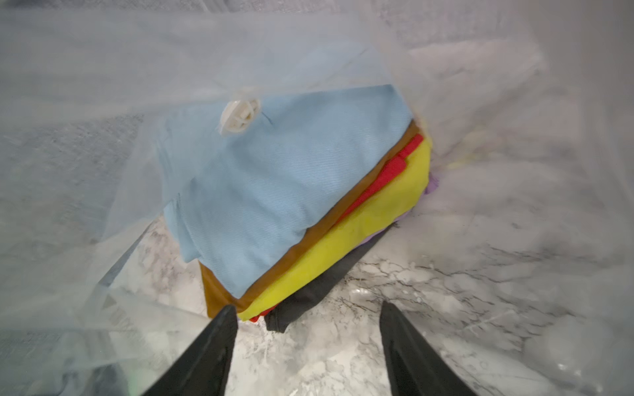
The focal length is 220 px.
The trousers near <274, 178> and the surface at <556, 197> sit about 281 millimetres from each other.
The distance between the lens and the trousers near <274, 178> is 186 millimetres.
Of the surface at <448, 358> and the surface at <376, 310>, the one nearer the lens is the surface at <448, 358>.
